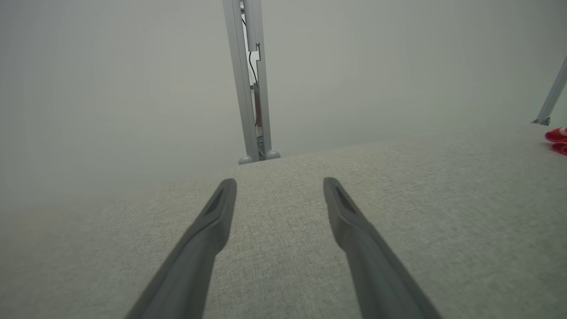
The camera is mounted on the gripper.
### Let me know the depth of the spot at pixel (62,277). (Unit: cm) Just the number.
14.1

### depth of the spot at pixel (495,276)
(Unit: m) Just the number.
0.120

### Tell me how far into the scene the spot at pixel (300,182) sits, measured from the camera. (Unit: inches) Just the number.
9.1

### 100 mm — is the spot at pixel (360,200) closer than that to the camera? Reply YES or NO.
NO

